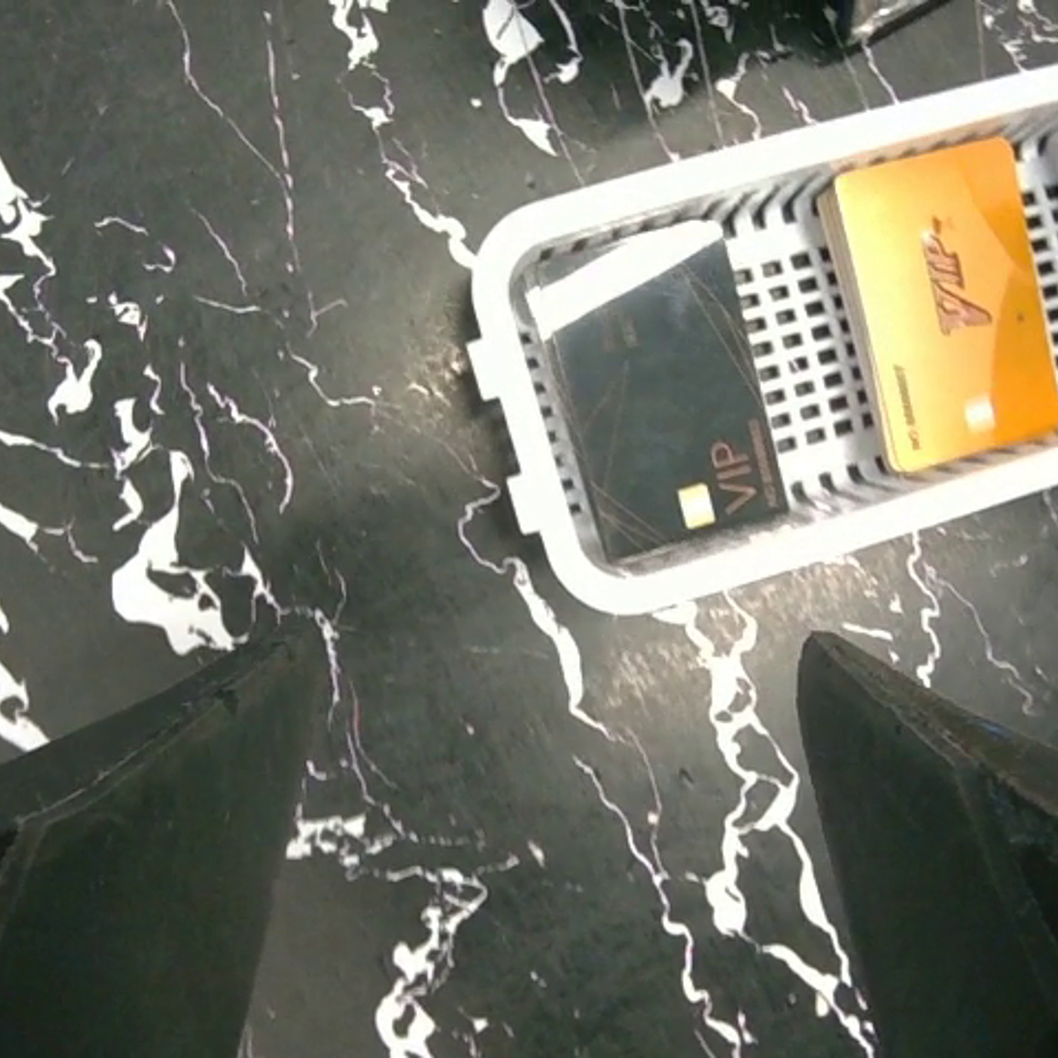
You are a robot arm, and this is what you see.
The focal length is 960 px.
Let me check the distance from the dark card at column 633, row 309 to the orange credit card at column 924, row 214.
That's roughly 8.8 centimeters.
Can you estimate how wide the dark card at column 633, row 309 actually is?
Something like 5.5 centimeters.
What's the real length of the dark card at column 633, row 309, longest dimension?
Roughly 8.2 centimeters at its longest.
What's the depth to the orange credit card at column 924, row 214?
That's 26.9 centimeters.
